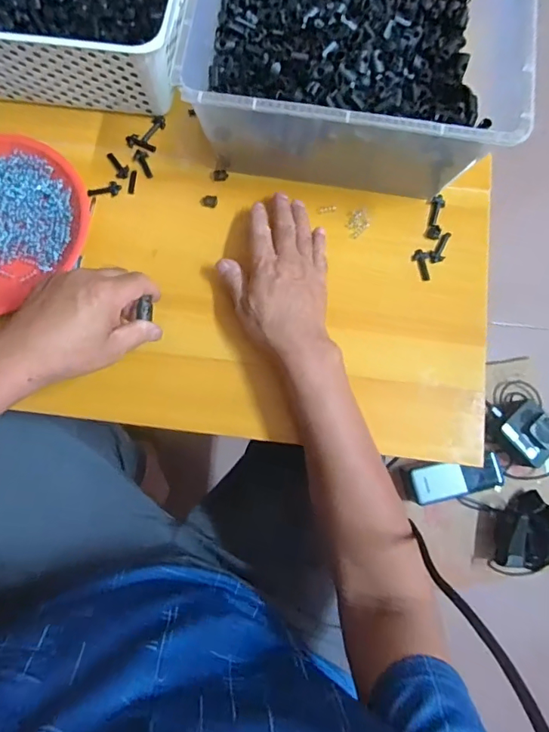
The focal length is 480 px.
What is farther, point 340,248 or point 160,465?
point 160,465

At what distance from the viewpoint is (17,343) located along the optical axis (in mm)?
350

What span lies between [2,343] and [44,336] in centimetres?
3.1

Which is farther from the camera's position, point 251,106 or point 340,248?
point 340,248

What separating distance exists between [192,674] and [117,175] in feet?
1.54

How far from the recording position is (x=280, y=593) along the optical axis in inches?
20.20

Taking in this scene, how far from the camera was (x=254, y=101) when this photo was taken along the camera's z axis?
37.4cm

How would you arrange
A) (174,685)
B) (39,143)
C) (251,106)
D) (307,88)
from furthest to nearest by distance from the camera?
(39,143)
(307,88)
(251,106)
(174,685)

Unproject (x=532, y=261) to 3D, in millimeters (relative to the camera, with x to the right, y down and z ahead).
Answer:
(601, -249, 1118)

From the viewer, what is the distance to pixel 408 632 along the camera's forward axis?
0.36 meters

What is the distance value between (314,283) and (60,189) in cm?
28.9

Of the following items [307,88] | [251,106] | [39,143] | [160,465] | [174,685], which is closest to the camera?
[174,685]

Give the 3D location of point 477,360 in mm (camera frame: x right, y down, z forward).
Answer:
(205, -8, 489)

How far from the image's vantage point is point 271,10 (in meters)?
0.46

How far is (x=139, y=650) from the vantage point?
346mm

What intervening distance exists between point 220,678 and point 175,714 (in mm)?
44

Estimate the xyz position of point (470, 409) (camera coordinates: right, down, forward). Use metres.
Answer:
(0.197, 0.041, 0.489)

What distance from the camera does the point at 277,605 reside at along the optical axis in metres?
0.51

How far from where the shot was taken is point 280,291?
0.44m

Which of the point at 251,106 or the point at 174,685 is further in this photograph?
the point at 251,106

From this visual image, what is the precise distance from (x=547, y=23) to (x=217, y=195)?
1.13m

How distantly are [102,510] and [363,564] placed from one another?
30.8 centimetres

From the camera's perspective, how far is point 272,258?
448 millimetres
